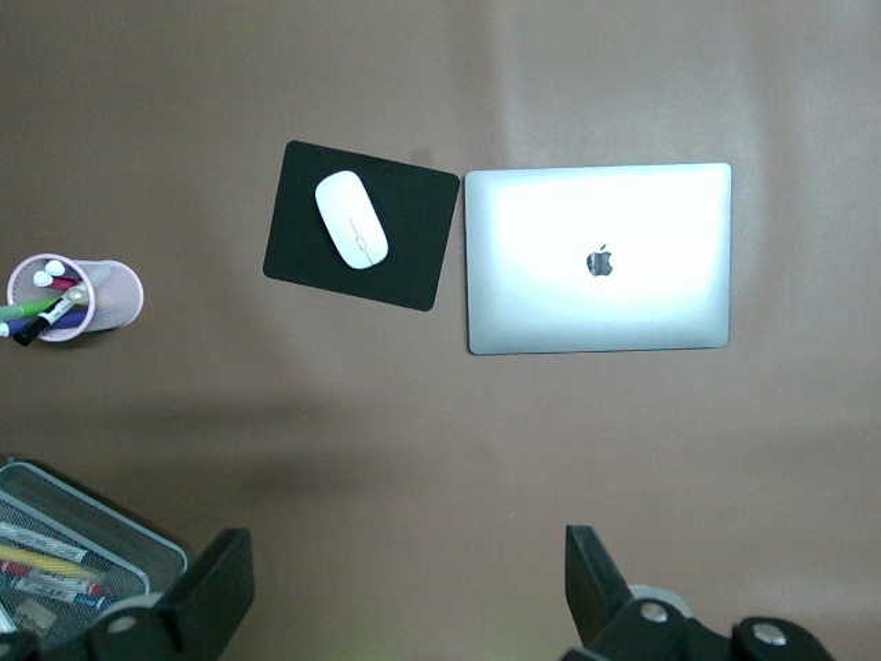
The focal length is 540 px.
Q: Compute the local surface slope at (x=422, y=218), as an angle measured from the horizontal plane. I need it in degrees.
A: 0
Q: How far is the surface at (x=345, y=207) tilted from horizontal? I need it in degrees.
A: 7
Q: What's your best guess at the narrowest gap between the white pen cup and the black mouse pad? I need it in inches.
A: 6
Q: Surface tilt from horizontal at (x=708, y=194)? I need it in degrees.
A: 1
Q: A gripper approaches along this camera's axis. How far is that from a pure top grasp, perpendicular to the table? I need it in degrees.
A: 6
